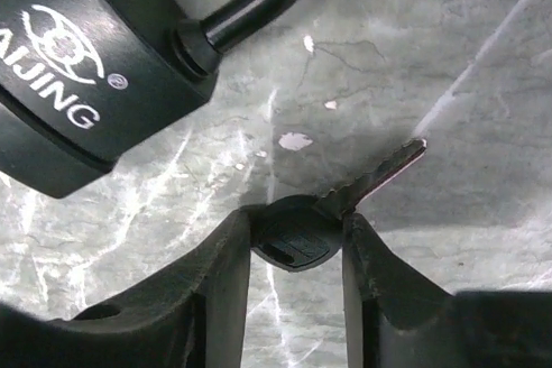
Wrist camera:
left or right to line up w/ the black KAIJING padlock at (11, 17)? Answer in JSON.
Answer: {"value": "left"}
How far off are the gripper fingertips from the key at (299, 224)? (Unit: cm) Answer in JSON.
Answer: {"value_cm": 0.5}
